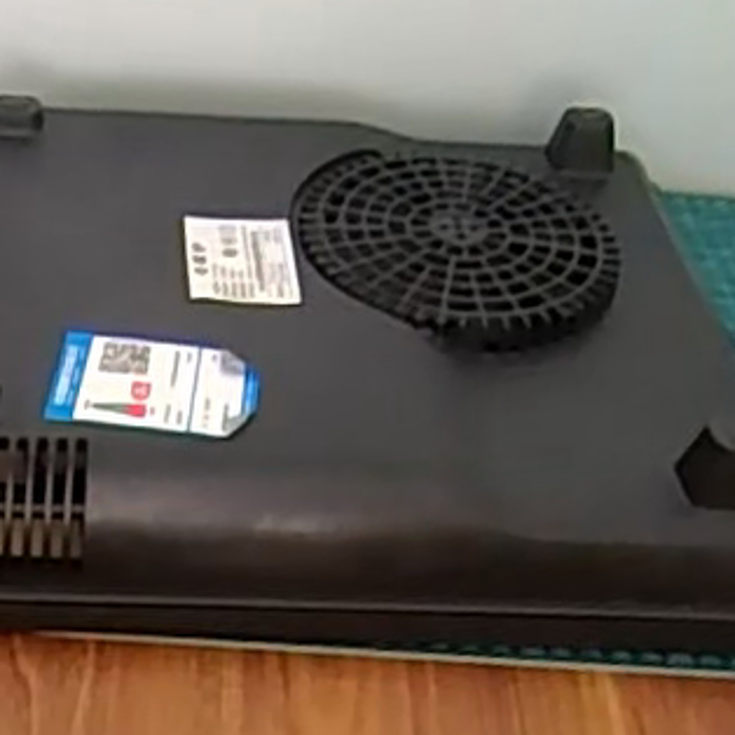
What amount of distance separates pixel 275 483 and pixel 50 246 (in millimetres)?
140

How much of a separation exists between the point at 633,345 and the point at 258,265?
13.9cm

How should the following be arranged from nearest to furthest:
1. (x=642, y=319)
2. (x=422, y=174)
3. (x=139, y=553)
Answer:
(x=139, y=553) → (x=642, y=319) → (x=422, y=174)

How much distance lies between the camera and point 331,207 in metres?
0.562

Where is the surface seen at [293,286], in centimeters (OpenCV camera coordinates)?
(-2.8, -3.0, 52.5)

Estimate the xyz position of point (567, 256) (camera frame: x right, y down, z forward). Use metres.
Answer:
(0.077, -0.043, 0.552)

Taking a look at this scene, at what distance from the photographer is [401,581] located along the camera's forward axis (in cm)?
46.2

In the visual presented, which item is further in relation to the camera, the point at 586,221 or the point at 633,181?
the point at 633,181

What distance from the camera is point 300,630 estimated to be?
0.455 meters

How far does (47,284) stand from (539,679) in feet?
0.731

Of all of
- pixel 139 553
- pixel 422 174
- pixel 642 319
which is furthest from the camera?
pixel 422 174

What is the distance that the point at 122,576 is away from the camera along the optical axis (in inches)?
17.98

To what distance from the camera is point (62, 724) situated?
420 millimetres

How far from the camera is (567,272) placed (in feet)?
1.783

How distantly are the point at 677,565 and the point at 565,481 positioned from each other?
0.044m

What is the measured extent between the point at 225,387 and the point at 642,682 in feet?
0.539

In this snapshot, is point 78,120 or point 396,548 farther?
point 78,120

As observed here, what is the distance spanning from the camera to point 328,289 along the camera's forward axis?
0.519 m

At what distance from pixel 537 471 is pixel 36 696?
177mm

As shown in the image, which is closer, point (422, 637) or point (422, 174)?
point (422, 637)

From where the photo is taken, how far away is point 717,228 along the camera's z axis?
69.8cm

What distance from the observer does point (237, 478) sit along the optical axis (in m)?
0.467

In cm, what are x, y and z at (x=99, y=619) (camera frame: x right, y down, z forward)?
(-8.3, 7.8, 43.8)
